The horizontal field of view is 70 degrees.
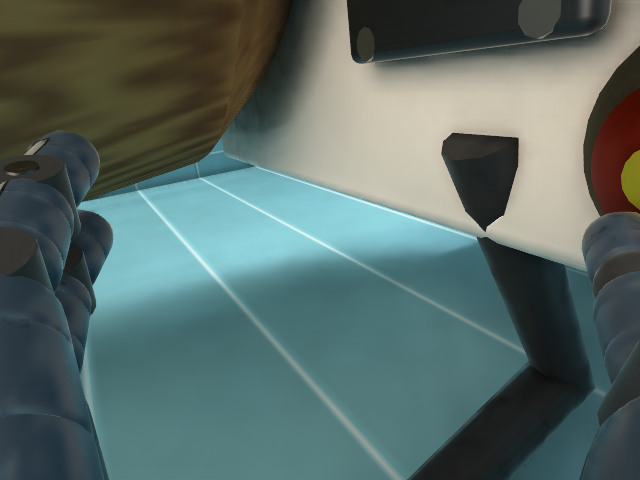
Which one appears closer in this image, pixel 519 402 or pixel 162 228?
pixel 519 402

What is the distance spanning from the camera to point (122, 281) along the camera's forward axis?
2.744 ft

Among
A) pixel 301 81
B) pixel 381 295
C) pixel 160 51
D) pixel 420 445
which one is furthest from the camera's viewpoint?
pixel 381 295

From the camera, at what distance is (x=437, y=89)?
9.72 inches

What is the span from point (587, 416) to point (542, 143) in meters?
0.328

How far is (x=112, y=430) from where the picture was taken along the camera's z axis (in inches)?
18.36

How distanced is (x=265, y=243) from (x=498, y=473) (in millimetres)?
711

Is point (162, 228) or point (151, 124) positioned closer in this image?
point (151, 124)

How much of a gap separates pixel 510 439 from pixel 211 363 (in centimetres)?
37.2

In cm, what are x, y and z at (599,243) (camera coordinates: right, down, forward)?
(7.1, 0.1, 11.5)

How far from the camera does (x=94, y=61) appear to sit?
0.810 ft

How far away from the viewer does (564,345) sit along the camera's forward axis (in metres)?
0.281

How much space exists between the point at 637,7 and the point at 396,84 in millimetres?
136

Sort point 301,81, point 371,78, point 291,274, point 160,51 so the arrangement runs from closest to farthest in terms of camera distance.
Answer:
point 160,51 < point 371,78 < point 301,81 < point 291,274

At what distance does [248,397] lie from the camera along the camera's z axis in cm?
49.1

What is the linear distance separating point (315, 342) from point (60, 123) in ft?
1.295

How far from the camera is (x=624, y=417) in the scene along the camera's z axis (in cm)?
6.8

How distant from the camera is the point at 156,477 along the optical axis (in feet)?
1.323

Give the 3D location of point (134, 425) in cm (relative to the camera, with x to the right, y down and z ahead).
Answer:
(-19.1, 19.1, 47.0)

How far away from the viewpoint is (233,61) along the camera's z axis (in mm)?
304

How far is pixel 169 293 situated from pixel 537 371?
602 mm

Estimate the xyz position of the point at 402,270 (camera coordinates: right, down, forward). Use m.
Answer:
(0.135, 0.050, 0.746)

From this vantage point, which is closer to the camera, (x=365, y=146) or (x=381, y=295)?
(x=365, y=146)
